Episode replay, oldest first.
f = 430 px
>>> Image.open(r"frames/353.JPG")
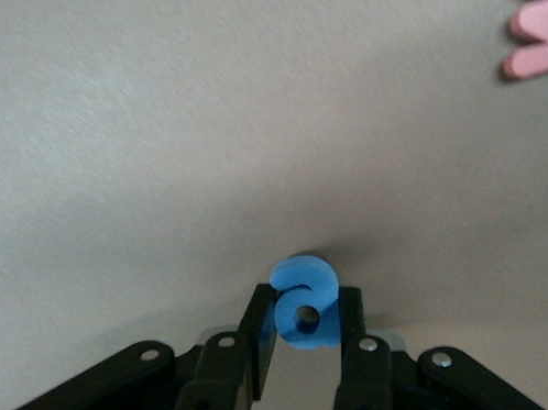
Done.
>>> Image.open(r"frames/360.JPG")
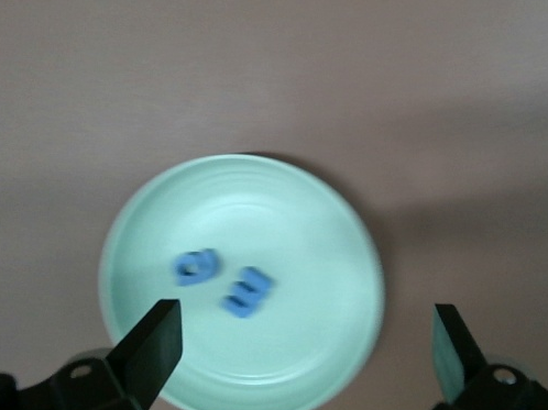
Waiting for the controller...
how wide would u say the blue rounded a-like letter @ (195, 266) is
24 mm
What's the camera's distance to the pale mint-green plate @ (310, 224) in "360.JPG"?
312 mm
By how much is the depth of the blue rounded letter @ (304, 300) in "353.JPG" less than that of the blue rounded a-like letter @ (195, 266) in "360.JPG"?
171 mm
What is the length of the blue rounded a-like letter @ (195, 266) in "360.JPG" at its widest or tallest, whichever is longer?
34 mm
